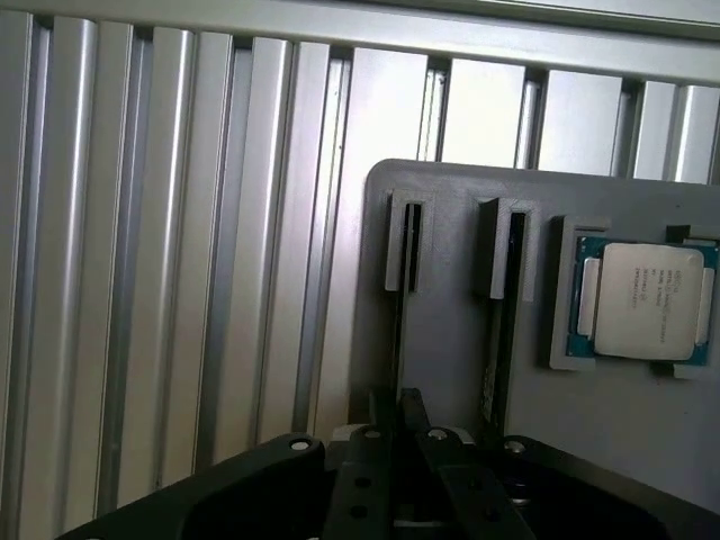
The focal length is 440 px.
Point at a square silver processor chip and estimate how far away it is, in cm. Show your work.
Pixel: (650, 284)
Endpoints: (644, 359), (656, 245)
Apparent span = sqrt((656 - 644)^2 + (359 - 245)^2) = 115 px
True span: about 4.2 cm
Distance from the camera = focal length * true span / apparent span = 440 * 4.2 / 115 = 16.1 cm
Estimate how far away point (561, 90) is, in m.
0.177
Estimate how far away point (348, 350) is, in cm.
17.8
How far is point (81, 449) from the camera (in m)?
0.179
